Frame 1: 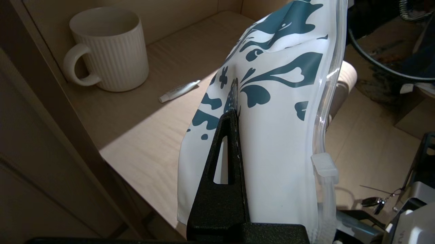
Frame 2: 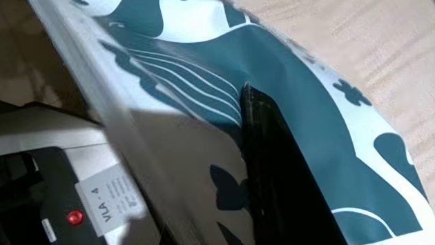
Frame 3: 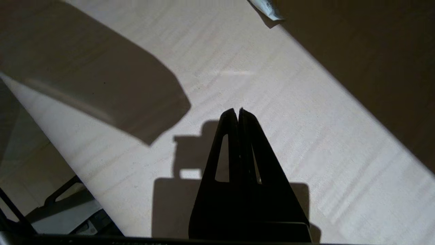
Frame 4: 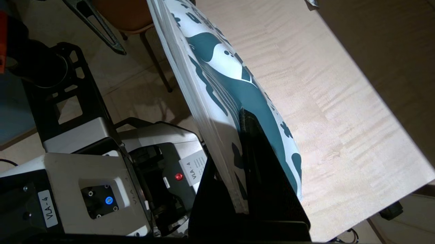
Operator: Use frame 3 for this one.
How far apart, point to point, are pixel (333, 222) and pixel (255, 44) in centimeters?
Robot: 14.6 centimeters
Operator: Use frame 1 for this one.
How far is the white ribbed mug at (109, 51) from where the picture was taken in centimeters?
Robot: 30.3 centimeters
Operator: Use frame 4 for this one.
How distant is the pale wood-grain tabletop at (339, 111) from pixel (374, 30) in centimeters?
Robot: 14.0 centimeters
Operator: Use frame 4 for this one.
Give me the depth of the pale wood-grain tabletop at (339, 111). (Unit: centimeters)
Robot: 29.9 centimeters
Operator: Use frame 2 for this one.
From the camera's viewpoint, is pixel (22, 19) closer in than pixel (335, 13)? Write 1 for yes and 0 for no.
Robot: 0
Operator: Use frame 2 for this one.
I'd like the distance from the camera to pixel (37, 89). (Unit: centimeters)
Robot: 105.7 centimeters
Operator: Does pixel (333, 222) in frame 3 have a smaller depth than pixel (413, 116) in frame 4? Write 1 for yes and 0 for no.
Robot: 1
